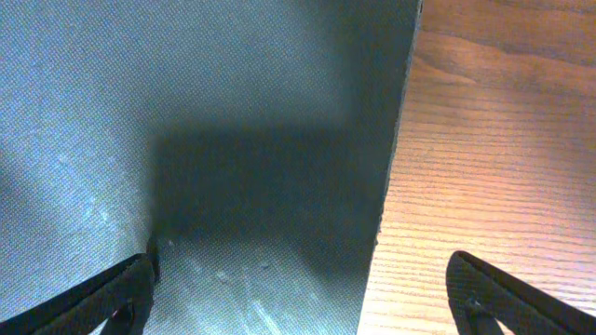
> How much farther away does the point at x=413, y=73 sit than the point at x=91, y=296?
approx. 0.109 metres
> Which one is more distant from the lens: the point at x=317, y=274 or the point at x=535, y=20?
the point at x=535, y=20
> i need the depth for the point at x=523, y=36
approx. 0.178 metres
